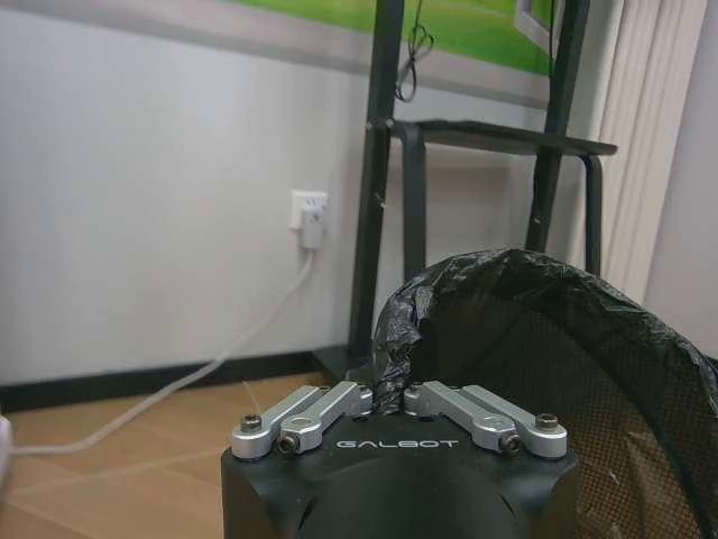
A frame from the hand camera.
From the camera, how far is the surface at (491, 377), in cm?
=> 26.8 cm
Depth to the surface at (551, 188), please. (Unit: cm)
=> 113.7 cm
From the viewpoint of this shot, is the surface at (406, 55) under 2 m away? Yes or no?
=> yes
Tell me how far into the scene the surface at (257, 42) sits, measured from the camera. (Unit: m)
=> 0.852 m
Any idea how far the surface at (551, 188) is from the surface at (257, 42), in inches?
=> 30.8 in
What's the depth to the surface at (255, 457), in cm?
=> 13.3 cm
